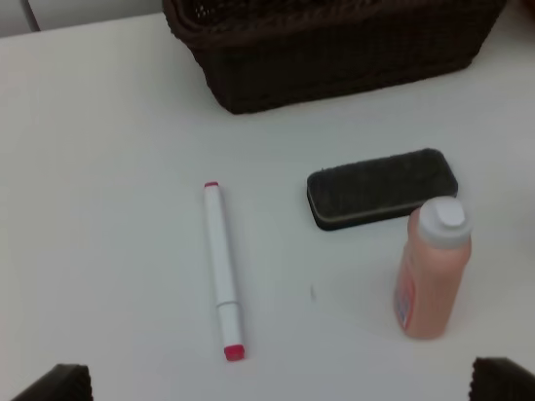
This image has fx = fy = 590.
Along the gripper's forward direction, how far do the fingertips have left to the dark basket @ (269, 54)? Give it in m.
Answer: 0.384m.
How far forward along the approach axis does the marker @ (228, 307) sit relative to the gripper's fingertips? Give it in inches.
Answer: 9.5in.
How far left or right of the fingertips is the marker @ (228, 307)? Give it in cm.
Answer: 2.5cm left.
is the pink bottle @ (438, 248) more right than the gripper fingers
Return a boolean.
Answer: True
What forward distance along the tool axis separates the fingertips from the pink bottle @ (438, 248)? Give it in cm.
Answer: 18.3cm.
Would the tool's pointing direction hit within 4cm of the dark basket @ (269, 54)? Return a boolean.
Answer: True
